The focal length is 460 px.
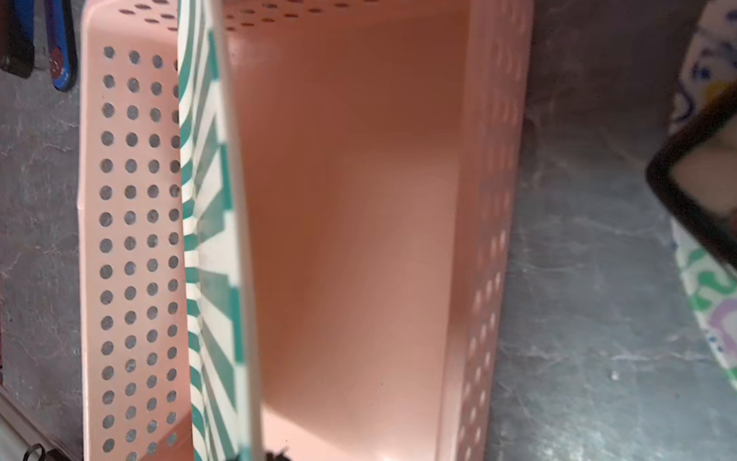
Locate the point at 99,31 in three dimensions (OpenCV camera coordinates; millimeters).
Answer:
(-133, -93, 205)

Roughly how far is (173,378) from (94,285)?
0.084 meters

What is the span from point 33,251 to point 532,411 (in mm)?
497

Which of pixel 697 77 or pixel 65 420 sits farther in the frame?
pixel 65 420

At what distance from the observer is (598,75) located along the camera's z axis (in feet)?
0.636

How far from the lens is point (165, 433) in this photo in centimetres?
28.5

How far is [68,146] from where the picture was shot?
38.9cm

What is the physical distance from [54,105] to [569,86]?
43.3 centimetres

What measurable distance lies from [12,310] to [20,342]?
4.0cm

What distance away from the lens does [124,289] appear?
241mm

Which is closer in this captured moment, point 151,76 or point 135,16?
point 135,16

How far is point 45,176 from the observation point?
0.418 m

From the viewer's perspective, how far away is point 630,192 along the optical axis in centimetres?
19.3

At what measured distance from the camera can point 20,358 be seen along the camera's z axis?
1.605ft

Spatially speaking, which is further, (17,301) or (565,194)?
(17,301)

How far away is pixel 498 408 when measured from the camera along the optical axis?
222 mm

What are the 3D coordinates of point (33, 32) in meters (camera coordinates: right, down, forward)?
(-0.290, -0.162, 0.343)
